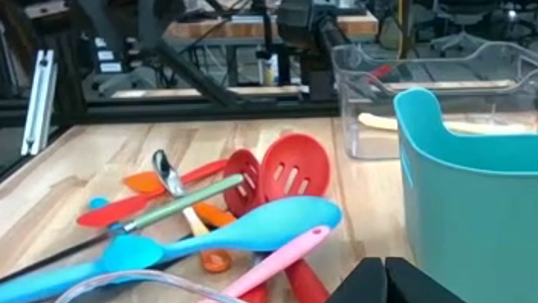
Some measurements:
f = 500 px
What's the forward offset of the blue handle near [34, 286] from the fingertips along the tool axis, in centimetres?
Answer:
Approx. 20.5cm.
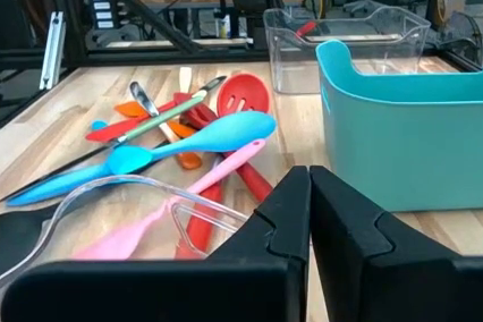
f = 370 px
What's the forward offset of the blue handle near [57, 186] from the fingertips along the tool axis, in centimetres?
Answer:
Approx. 20.6cm.
